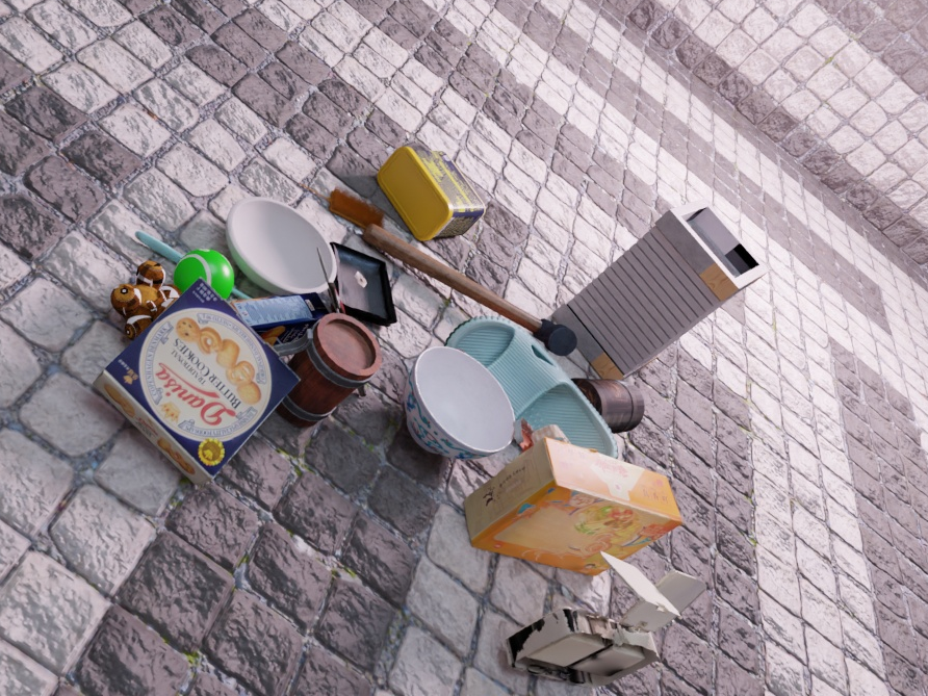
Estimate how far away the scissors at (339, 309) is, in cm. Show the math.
Edge pixels: (320, 249), (364, 394)
Actual size across the line of sight: about 17.2 cm
Apparent size = sqrt((364 - 320)^2 + (394 - 249)^2) = 152 px
Focal length: about 950 px
Depth = focal length * actual size / apparent size = 950 * 17.2 / 152 = 107.5 cm
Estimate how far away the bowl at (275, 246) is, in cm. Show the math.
Edge pixels: (228, 246), (331, 246)
Actual size across the line of sight: about 12.4 cm
Apparent size = 331 - 228 = 103 px
Depth = focal length * actual size / apparent size = 950 * 12.4 / 103 = 114.4 cm
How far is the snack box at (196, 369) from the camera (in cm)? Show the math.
Edge pixels: (145, 437), (253, 328)
Actual size across the line of sight: about 14.7 cm
Apparent size = sqrt((253 - 145)^2 + (437 - 328)^2) = 153 px
Depth = focal length * actual size / apparent size = 950 * 14.7 / 153 = 91.3 cm
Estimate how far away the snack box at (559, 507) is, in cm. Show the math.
Edge pixels: (481, 485), (669, 532)
Actual size across the line of sight: about 22.0 cm
Apparent size = sqrt((669 - 481)^2 + (532 - 485)^2) = 194 px
Depth = focal length * actual size / apparent size = 950 * 22.0 / 194 = 107.7 cm
